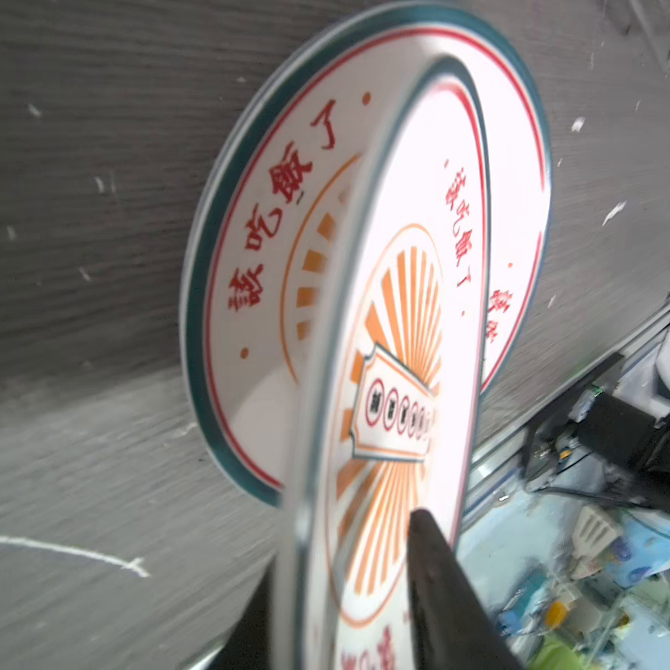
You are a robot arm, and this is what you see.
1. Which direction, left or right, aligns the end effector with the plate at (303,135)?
Pretty sure it's left.
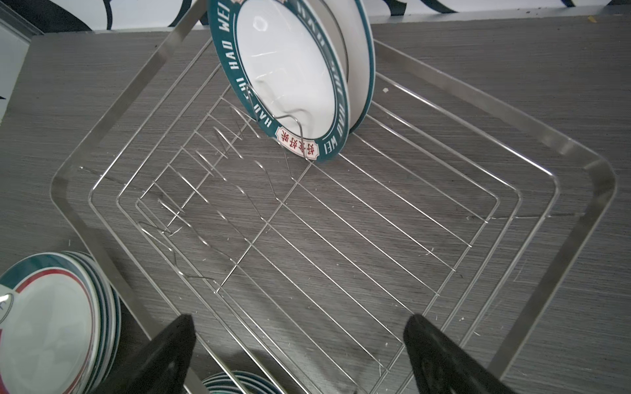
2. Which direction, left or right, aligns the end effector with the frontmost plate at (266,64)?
Pretty sure it's left.
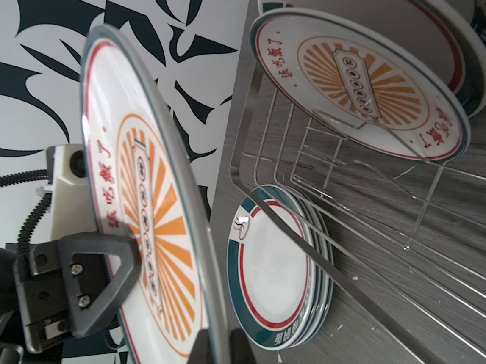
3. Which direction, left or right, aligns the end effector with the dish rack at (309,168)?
Pretty sure it's right.
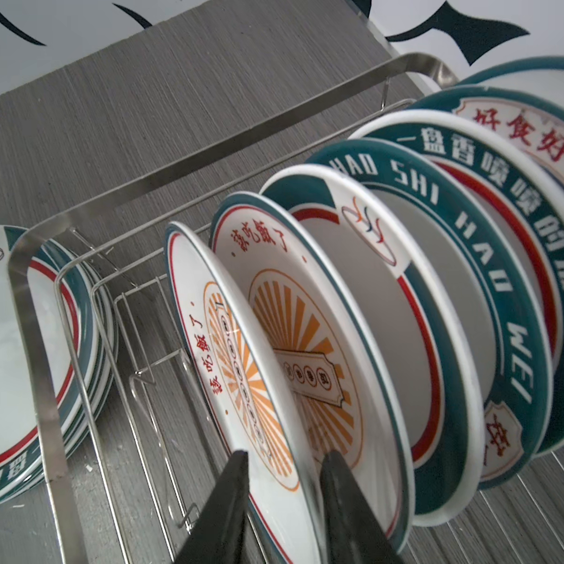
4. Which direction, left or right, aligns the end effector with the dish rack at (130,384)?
Pretty sure it's left.
